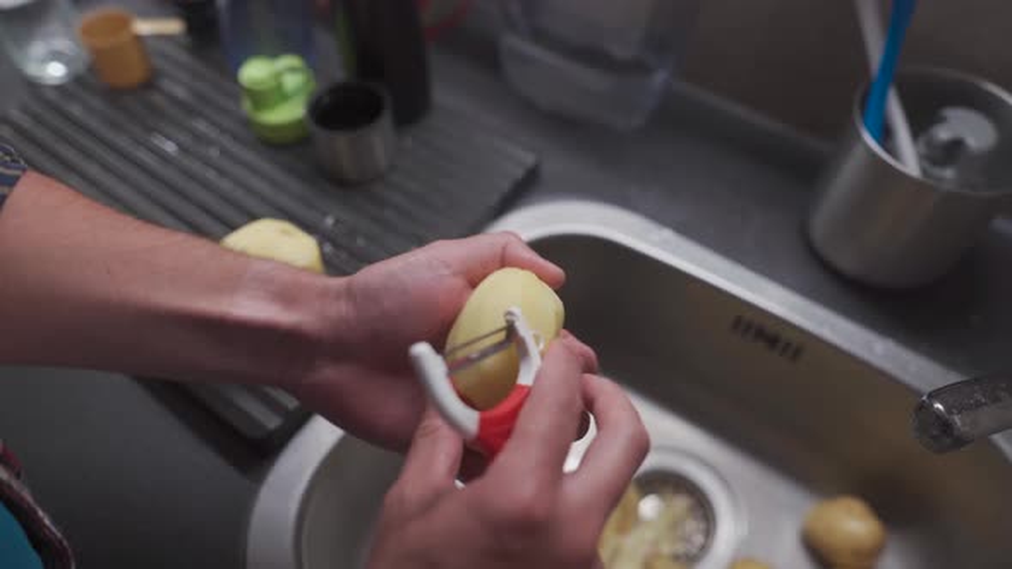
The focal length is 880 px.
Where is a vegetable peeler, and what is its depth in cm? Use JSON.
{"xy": [455, 407], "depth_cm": 39.6}
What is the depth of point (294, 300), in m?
0.541
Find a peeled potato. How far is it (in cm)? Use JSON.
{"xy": [489, 319], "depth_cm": 47.8}
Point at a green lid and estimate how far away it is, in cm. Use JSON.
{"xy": [277, 96], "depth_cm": 69.5}
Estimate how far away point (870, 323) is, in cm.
61.7
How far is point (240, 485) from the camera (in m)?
0.550
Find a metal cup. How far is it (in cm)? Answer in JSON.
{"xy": [352, 131], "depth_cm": 64.7}
